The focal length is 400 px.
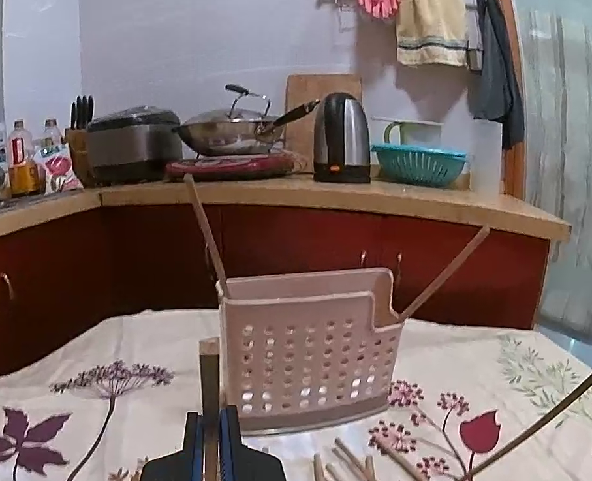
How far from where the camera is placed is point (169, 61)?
145.6cm

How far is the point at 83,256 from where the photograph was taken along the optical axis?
94.1 centimetres

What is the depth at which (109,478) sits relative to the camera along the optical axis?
283 millimetres

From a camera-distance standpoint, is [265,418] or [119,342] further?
[119,342]

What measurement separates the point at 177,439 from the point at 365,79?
50.27 inches

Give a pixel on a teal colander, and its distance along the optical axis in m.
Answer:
(420, 163), 1.053 m

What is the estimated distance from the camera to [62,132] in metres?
1.229

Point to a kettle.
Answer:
(342, 147)

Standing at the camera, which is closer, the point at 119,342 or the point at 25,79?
the point at 119,342

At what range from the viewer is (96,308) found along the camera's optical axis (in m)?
0.986

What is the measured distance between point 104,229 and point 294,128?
704 millimetres

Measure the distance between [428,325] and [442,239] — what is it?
20.2cm

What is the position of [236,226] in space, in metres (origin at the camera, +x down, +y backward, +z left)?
(-0.032, -0.913, 0.134)

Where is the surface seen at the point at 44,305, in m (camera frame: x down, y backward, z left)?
(0.134, -0.793, 0.582)

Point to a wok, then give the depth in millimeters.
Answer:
[233,137], 1088 millimeters

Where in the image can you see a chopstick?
(207, 369)

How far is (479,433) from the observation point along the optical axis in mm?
378

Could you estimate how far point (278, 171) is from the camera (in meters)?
1.144

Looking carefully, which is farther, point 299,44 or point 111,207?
point 299,44

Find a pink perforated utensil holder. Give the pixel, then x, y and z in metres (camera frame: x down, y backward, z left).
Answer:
(308, 362), at (0.113, -0.363, -0.013)

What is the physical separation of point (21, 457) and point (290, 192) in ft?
2.303

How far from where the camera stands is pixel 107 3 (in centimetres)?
145.4
